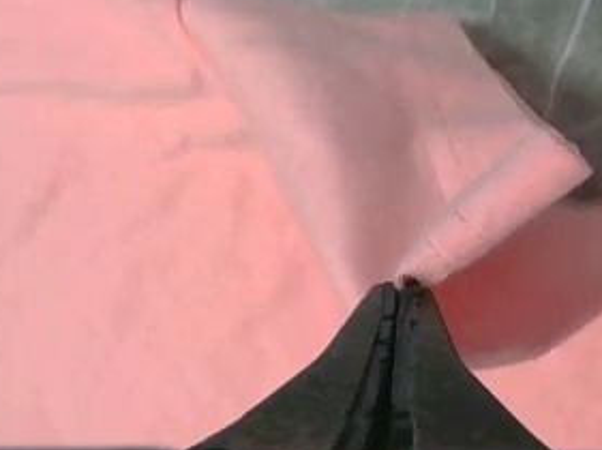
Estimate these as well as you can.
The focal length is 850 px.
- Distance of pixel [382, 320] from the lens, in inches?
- ~4.9 in
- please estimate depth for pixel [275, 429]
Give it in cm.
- ~8.6 cm
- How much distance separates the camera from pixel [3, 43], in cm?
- ~37.7 cm
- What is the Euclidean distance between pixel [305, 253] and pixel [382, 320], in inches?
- ~8.3 in
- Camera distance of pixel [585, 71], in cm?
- ~28.8 cm
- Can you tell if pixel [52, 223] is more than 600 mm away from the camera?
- No
